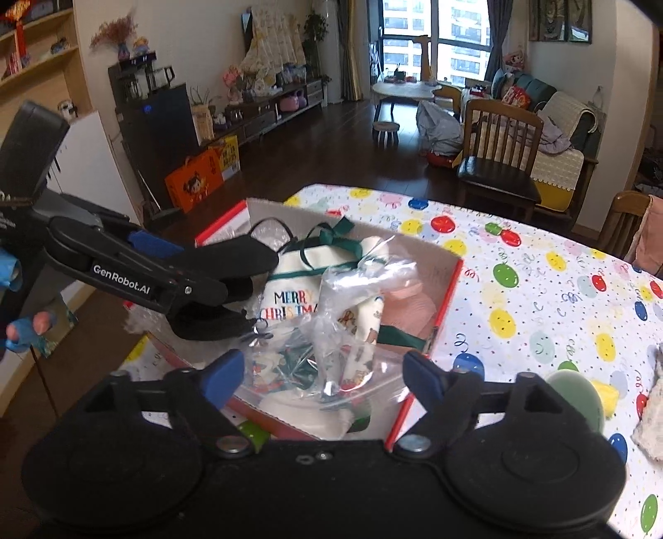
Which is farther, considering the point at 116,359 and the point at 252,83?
the point at 252,83

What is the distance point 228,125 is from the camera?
7.946 feet

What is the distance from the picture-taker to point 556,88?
1.774 metres

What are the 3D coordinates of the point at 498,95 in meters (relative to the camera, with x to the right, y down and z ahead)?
(2.136, -2.314, 2.860)

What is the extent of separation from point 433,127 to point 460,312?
2.230 m

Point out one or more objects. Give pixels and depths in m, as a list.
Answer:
- tabletop (539, 299): 0.367 m

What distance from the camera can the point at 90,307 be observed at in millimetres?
1456

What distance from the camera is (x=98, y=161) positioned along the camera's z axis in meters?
1.355

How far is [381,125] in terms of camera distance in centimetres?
270.5

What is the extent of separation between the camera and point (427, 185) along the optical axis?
209.6 centimetres

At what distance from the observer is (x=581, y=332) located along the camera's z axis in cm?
31.6

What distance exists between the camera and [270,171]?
243.6 centimetres

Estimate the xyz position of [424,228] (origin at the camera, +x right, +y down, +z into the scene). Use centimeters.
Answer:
(16.6, -9.1, 49.5)

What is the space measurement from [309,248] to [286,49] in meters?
3.885

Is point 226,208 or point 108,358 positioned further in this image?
point 226,208

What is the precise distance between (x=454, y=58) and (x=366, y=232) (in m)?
4.822

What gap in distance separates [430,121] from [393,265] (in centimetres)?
234.7
